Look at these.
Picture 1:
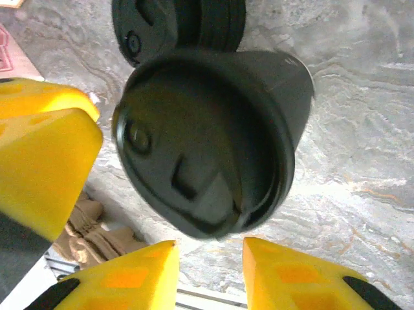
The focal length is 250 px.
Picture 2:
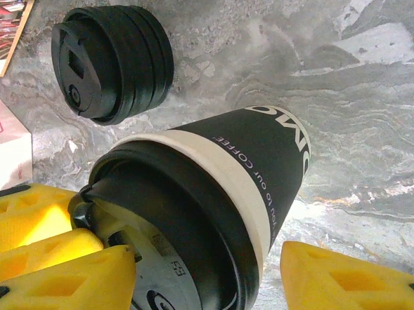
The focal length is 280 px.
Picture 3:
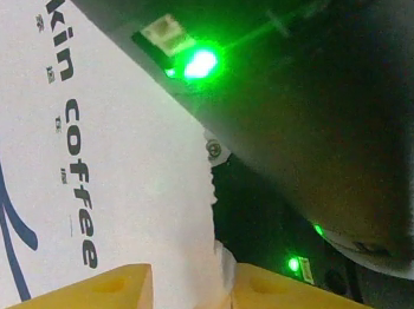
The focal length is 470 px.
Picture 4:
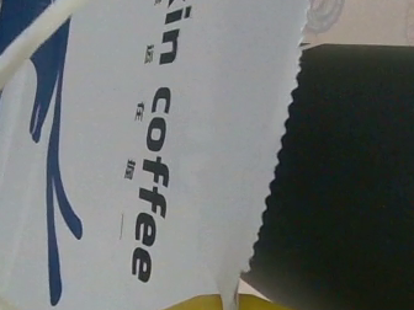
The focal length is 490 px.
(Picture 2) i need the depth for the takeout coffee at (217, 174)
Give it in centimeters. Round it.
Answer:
10
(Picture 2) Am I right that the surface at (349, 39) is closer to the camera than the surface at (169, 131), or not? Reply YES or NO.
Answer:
NO.
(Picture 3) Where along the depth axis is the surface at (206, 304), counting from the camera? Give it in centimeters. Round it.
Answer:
9
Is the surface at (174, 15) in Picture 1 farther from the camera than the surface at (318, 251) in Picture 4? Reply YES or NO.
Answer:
YES.
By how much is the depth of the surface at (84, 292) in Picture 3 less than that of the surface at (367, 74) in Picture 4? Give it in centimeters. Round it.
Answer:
3
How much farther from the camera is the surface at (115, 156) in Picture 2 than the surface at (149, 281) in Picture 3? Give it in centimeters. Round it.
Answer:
2
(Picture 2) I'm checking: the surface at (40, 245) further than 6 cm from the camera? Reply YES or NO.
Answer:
YES.
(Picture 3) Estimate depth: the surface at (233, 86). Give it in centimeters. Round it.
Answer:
5
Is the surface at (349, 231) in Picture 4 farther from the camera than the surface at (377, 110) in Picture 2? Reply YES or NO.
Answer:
NO.
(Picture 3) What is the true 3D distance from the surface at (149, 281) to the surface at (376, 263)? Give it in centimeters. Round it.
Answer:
4
